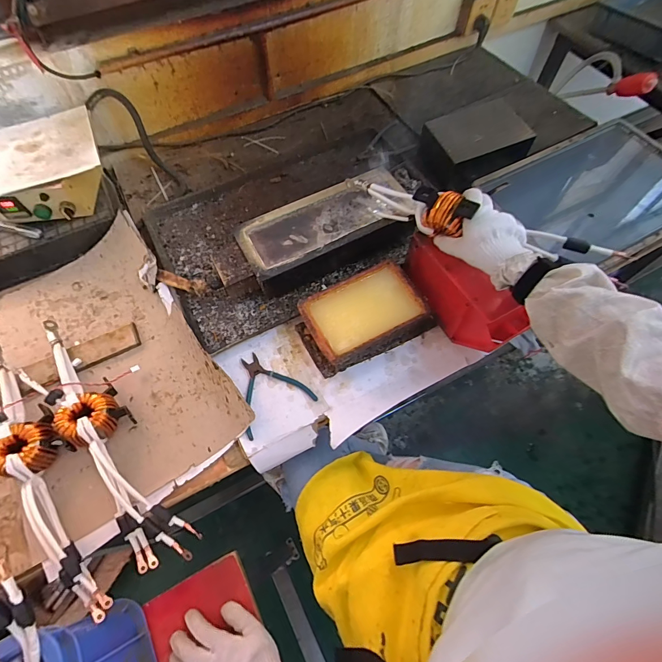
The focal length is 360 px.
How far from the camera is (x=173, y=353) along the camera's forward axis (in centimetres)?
67.4

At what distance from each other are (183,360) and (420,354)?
43.7cm

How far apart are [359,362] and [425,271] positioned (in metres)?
0.20

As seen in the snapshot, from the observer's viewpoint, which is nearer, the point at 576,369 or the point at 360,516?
the point at 576,369

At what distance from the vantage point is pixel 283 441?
0.58m

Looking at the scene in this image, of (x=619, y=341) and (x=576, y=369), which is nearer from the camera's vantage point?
(x=619, y=341)

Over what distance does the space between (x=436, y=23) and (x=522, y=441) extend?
1477 millimetres

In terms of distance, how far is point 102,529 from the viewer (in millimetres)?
567

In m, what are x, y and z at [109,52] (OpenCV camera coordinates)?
(-0.460, -0.578, 0.739)

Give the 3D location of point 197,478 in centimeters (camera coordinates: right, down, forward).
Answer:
(-22.2, 24.6, 59.1)

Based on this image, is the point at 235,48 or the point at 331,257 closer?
the point at 331,257

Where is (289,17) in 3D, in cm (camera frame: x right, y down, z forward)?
(-9.6, -73.4, 83.4)

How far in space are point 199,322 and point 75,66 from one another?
0.60 meters

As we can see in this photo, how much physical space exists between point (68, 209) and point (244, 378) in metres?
0.51

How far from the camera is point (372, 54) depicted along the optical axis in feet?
3.35

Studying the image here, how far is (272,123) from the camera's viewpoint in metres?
0.98

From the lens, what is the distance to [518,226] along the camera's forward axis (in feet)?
1.66

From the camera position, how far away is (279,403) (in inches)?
24.04

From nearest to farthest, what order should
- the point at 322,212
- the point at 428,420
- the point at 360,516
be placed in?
the point at 360,516
the point at 322,212
the point at 428,420

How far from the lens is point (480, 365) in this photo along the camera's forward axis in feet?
5.16

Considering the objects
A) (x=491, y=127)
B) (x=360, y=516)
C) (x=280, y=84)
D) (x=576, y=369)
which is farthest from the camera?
(x=280, y=84)

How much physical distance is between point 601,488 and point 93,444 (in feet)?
5.65

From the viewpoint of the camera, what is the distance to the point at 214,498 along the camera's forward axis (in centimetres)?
117.1
